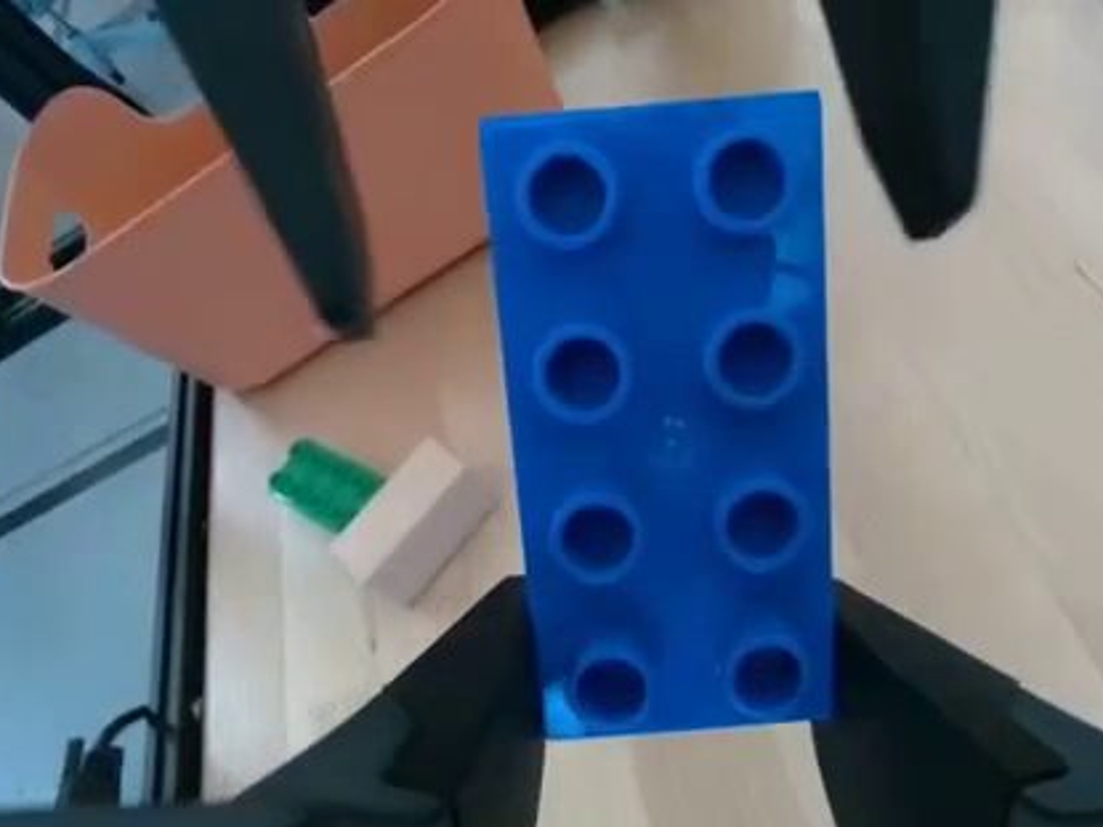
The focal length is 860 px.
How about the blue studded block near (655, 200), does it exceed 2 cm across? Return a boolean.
true
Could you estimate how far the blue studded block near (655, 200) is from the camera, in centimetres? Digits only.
8.0
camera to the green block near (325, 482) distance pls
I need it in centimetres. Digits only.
37.4
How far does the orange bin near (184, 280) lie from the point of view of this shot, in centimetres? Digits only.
38.1
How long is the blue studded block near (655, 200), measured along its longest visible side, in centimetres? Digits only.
6.1
